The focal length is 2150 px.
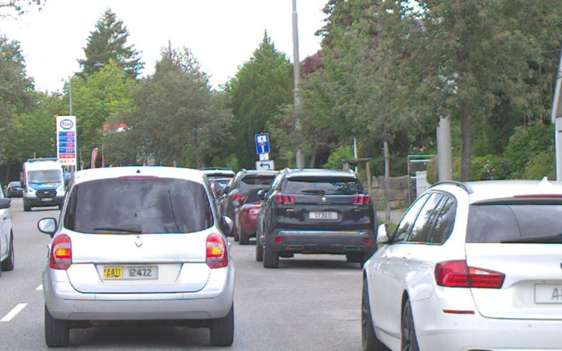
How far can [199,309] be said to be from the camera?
57.8 ft

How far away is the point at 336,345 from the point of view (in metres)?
19.5

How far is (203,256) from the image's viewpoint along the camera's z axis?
17734 mm

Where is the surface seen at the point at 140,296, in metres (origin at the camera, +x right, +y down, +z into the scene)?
(-1.15, 0.98, 17.57)

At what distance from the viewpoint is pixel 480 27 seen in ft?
109

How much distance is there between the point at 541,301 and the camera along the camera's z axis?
545 inches

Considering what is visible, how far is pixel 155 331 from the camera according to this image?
18286 millimetres

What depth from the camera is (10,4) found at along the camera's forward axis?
52580mm

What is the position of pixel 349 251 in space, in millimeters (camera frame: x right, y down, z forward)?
(1091, 1209, 34379)

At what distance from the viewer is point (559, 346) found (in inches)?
553

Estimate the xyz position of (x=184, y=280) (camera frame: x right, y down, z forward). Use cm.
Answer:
(-79, 86, 1769)

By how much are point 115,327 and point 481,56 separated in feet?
58.2

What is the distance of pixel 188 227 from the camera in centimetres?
1756
